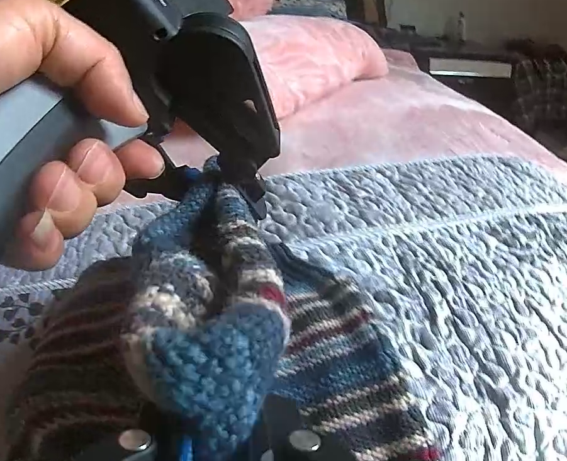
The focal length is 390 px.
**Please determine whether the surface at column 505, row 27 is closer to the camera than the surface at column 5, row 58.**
No.

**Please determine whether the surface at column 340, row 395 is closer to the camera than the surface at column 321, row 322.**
Yes.

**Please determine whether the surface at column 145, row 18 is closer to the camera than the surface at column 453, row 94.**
Yes.

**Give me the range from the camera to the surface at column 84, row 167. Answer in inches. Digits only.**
4.3

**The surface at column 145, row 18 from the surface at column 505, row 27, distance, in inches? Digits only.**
85.2

